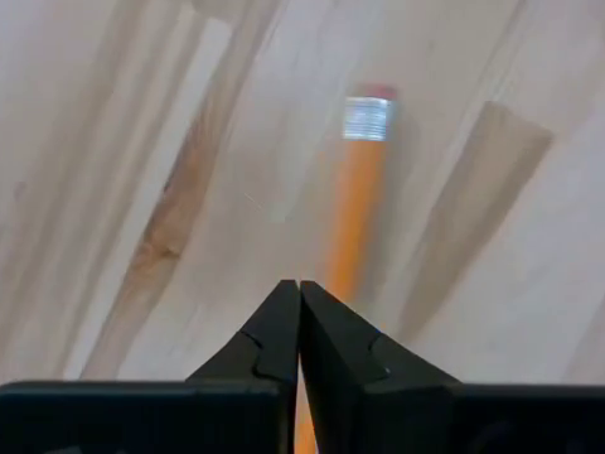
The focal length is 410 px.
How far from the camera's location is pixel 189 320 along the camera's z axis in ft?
0.519

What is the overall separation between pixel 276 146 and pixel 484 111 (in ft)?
0.271

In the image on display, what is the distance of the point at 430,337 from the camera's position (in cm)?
17.5

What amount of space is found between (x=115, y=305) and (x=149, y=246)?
27mm

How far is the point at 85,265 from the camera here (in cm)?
14.9

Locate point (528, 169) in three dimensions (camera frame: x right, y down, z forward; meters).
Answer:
(0.090, -0.023, 0.171)

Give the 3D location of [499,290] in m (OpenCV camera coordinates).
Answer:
(0.082, 0.027, 0.177)

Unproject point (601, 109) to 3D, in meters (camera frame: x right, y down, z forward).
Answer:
(0.119, -0.047, 0.173)

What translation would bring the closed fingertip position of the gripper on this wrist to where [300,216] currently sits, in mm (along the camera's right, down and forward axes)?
(-2, -24, 50)

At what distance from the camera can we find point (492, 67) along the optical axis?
16.3 centimetres

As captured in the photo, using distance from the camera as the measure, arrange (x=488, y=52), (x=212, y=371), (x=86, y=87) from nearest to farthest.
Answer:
(x=212, y=371) < (x=86, y=87) < (x=488, y=52)

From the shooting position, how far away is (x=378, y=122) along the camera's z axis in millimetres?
159

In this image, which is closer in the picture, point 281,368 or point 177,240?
point 281,368

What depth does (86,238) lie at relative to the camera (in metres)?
0.148

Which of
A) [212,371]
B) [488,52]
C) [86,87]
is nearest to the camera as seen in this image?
[212,371]

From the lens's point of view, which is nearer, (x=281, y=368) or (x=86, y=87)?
(x=281, y=368)

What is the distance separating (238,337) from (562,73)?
0.551 ft

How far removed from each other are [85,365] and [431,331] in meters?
0.142

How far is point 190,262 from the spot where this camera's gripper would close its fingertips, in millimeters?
63

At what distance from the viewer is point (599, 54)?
0.169 meters

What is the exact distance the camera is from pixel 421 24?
0.515 ft

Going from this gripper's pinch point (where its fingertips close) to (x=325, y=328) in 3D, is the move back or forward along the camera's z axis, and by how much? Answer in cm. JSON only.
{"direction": "back", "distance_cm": 3.3}

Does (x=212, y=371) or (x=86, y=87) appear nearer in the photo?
(x=212, y=371)

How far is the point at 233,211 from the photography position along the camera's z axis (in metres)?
0.155

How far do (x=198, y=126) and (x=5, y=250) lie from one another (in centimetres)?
8.7

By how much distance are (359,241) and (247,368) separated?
0.105 metres

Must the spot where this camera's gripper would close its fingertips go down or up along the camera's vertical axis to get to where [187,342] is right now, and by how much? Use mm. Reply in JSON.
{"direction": "down", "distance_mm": 26}
